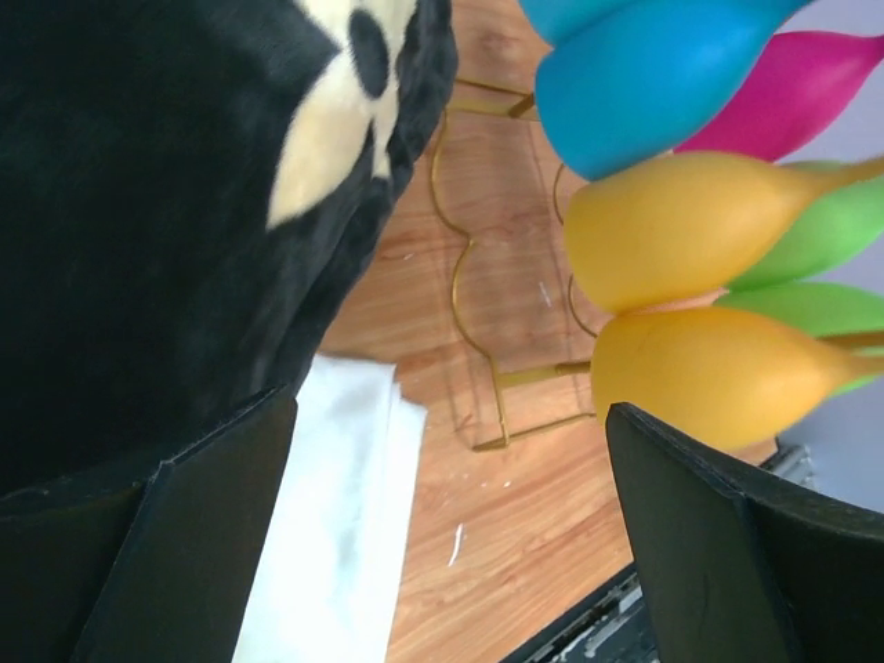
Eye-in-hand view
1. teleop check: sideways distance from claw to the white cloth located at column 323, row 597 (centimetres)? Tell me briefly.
Maybe 8.4 cm left.
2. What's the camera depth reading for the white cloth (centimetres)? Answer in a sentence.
The white cloth sits about 36.0 cm away.
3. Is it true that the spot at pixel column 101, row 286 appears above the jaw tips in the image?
Yes.
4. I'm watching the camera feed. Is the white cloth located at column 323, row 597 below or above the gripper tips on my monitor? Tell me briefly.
In the picture, the white cloth located at column 323, row 597 is below the gripper tips.
